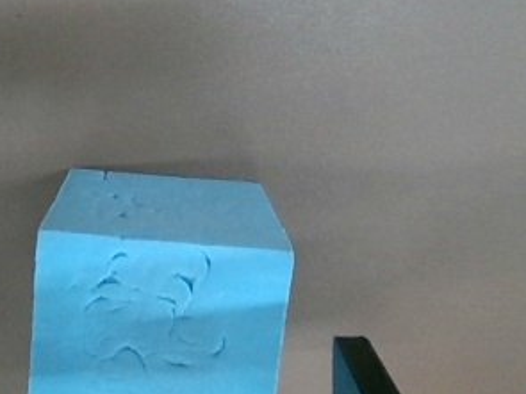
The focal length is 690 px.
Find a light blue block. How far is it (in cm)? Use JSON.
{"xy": [164, 271], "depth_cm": 16.3}
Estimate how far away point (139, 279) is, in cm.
16.4
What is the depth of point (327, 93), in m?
0.215
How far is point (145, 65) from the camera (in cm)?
21.2
